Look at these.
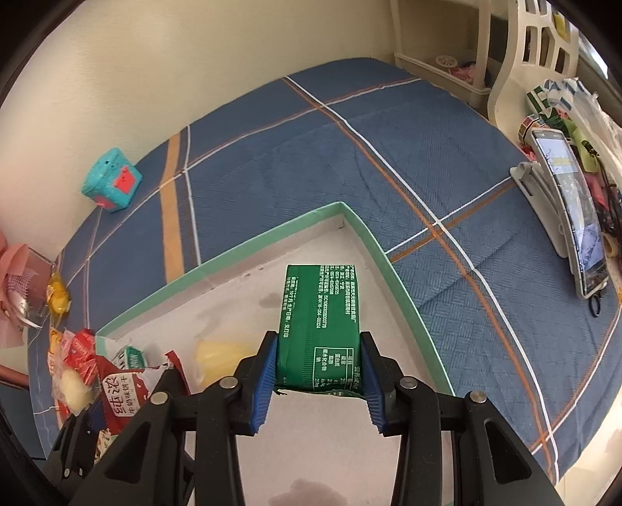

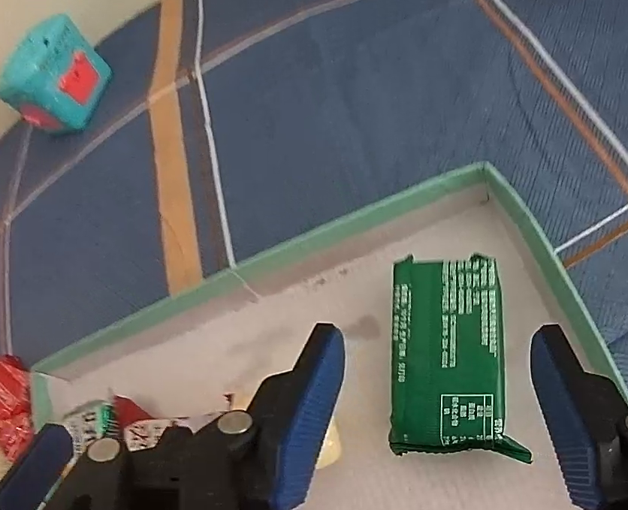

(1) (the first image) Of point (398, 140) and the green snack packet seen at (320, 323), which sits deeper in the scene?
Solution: point (398, 140)
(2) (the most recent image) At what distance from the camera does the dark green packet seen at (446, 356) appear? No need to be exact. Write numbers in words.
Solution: six inches
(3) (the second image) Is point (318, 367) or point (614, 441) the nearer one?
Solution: point (614, 441)
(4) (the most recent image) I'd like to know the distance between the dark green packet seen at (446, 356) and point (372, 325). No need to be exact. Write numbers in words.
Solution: two inches
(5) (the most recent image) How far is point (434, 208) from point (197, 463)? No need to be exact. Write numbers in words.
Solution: six inches
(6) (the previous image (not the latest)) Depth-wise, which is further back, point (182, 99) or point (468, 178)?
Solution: point (182, 99)
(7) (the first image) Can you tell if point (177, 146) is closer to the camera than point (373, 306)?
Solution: no
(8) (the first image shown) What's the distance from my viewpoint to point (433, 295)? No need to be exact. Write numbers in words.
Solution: six inches
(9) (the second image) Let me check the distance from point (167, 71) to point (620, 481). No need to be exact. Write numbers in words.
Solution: fifteen inches
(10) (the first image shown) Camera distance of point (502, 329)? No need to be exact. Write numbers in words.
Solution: five inches
